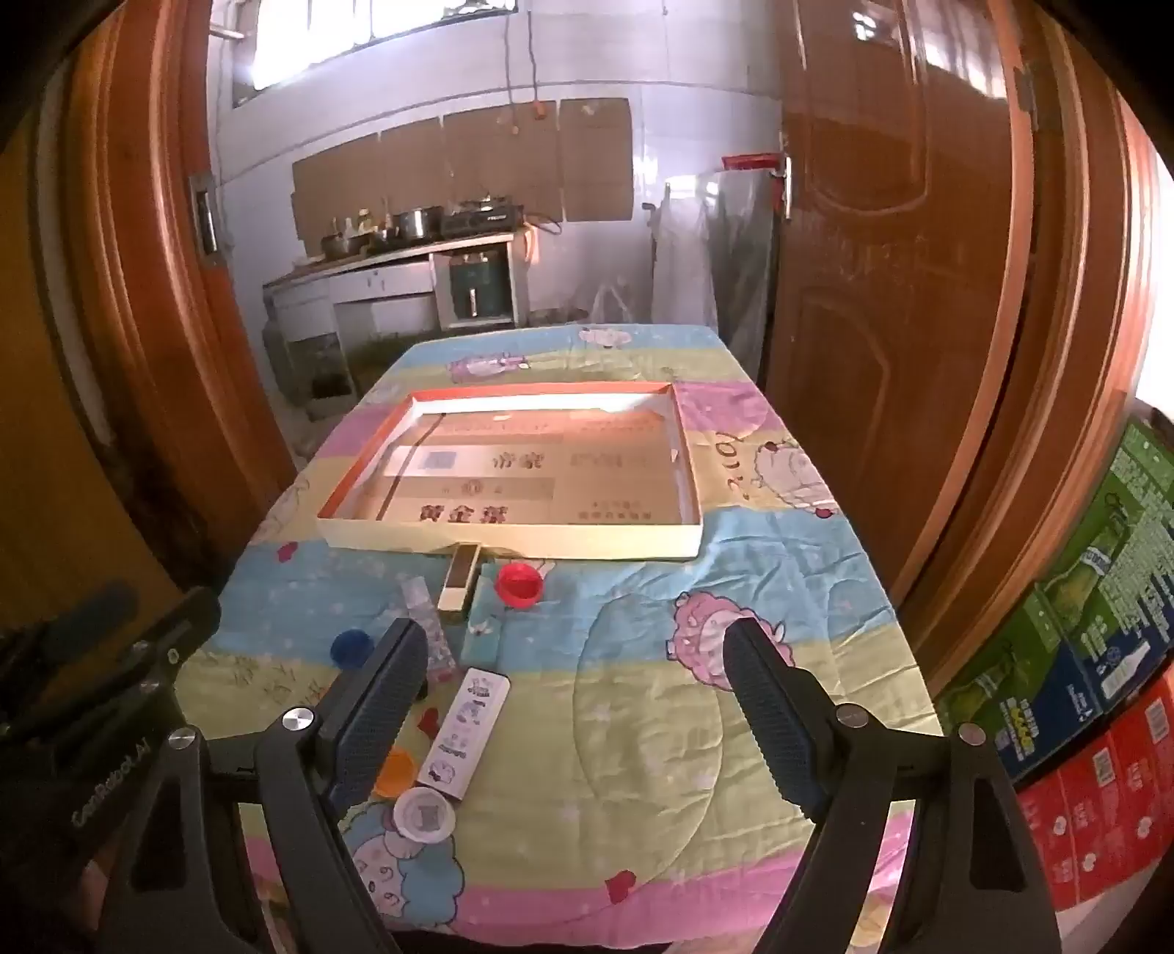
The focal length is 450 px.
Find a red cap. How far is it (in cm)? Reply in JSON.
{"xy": [519, 584], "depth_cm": 29.2}
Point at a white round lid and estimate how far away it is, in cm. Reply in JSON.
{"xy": [424, 813], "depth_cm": 18.2}
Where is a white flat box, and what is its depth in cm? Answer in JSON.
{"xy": [467, 731], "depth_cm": 21.4}
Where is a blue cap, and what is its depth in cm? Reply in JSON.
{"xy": [351, 646], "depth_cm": 25.8}
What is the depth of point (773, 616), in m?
0.27
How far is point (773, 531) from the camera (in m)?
0.33
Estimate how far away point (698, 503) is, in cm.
31.1
